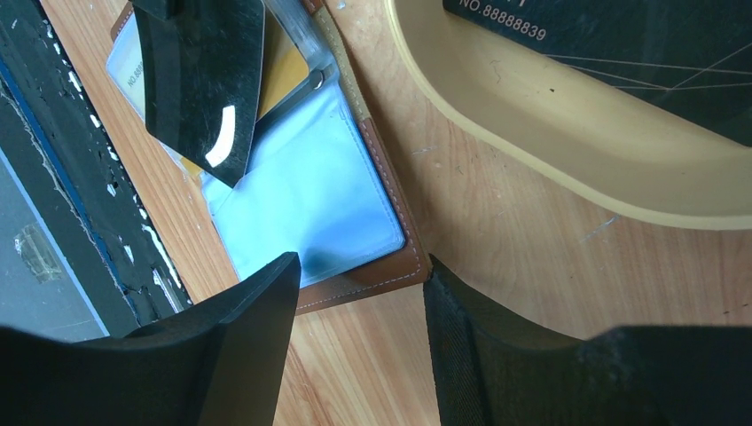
How much more must the gripper move forward for its fingers to be level with the black VIP card in cm?
0.5 centimeters
Lateral shift needed to align the end effector with the tan tray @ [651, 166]?
a: 8.3 centimeters to the right b: 8.3 centimeters to the left
a: 8.3 centimeters to the right
Left or right: where is the black VIP card relative to the jaws?
a: right b: left
a: right
